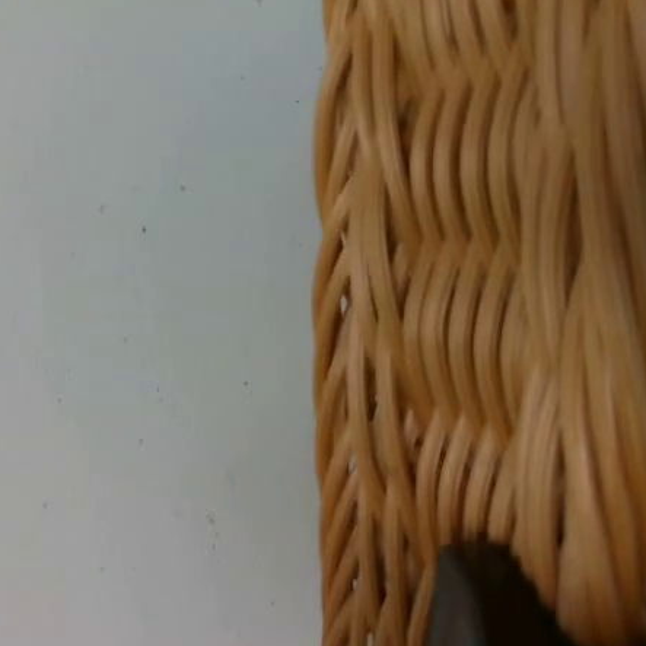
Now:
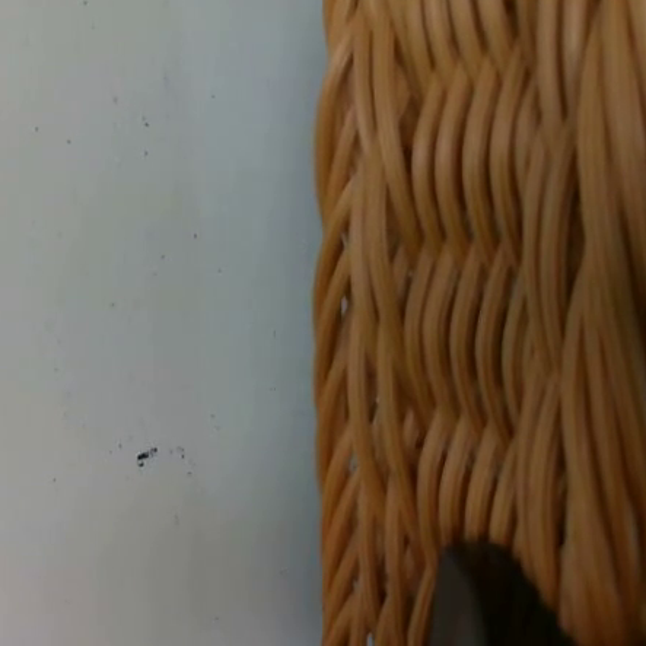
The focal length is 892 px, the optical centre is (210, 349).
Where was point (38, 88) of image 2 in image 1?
[117, 508]
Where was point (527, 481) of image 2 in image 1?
moved
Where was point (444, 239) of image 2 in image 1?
moved
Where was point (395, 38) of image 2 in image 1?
moved
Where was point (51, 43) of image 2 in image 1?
[126, 463]
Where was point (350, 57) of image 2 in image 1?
moved
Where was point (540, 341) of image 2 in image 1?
moved
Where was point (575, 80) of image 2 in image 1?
moved
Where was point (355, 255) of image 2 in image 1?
moved
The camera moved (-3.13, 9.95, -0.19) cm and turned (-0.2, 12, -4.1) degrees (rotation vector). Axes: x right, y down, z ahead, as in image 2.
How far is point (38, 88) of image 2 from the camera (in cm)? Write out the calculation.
Same point in image 1: (117, 508)
Lens distortion: small
Corrected for the turn = (117, 508) rotated by (0.2, -12, 4.1) degrees = (-91, 498)
Parallax in y = 498 - 88 = 410 px
Pixels from centre = 498 - 349 = 149 px
Depth = (focal length * move down - pixels from centre * move ahead) / parallax = (892 * 9.95 - 149 * (-0.19)) / 410 = (8875.4 - (-28.31)) / 410 = 8903.71 / 410 = 21.7 cm
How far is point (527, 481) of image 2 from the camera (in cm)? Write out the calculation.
Same point in image 1: it moved, so can't triangulate
Estimated depth ~ 11.7 cm
